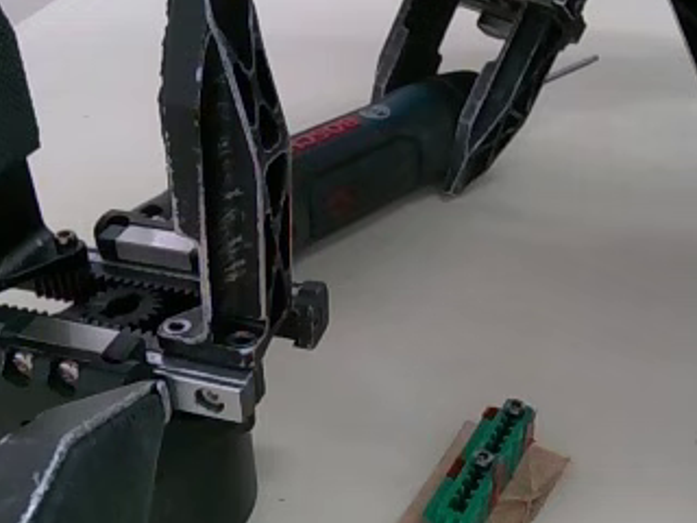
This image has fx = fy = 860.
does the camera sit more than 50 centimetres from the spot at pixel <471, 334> no
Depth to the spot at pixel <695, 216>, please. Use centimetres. 33.6 centimetres
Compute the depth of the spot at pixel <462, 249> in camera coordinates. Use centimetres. 31.6 centimetres
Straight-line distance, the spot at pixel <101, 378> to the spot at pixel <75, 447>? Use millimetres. 86 millimetres
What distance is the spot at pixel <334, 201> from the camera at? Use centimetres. 31.3 centimetres
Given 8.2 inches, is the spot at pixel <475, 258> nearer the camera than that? no
